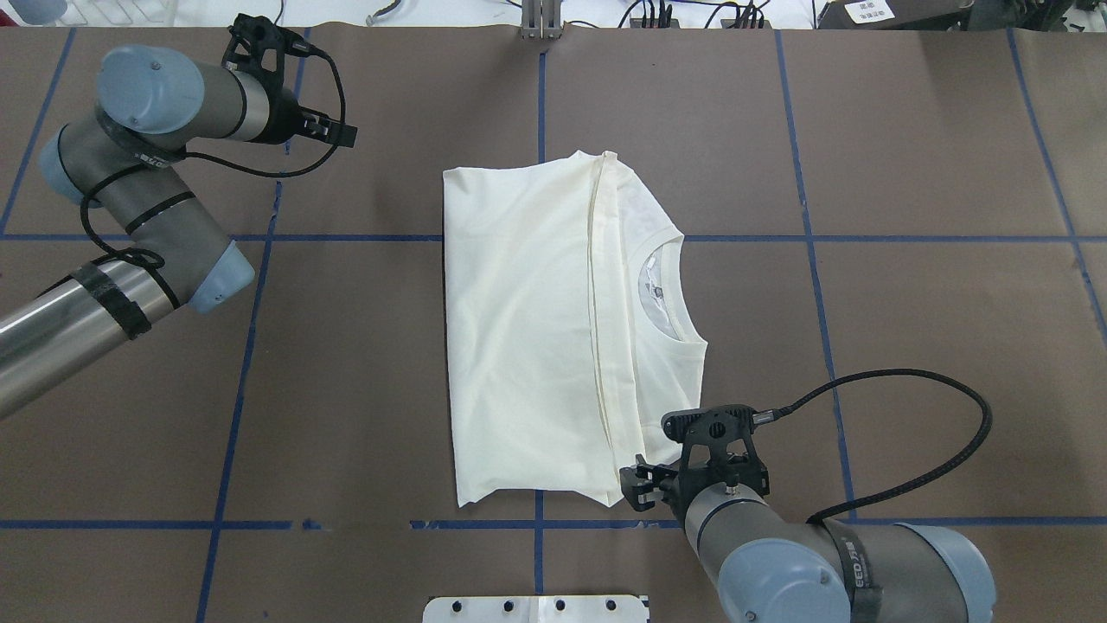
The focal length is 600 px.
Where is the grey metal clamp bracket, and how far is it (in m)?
(540, 19), 0.991 m
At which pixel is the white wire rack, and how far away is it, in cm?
(78, 12), 115.8 cm
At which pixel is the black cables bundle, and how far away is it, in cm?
(747, 15), 112.4 cm
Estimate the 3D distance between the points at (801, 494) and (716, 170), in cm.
48.9
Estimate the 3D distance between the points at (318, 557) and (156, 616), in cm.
19.2
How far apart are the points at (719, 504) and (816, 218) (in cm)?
57.0
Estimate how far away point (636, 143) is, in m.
0.966
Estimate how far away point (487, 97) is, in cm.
98.6
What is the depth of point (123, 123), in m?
0.543
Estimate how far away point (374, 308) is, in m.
0.859
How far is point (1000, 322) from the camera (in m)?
0.857
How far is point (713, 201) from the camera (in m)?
0.928
